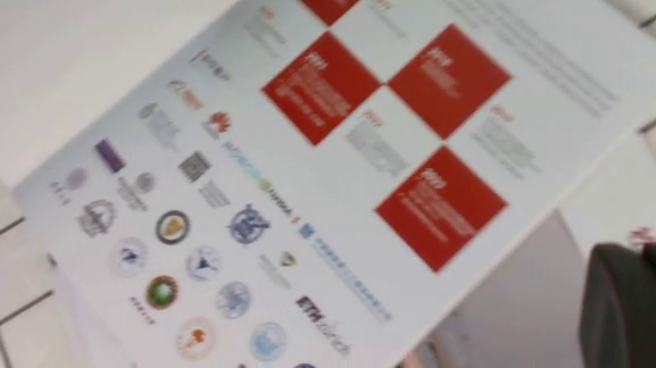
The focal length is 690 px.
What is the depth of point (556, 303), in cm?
33.0
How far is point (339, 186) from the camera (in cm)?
35.3
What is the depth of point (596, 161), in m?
0.342
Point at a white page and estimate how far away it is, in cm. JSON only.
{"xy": [395, 200], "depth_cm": 34.8}
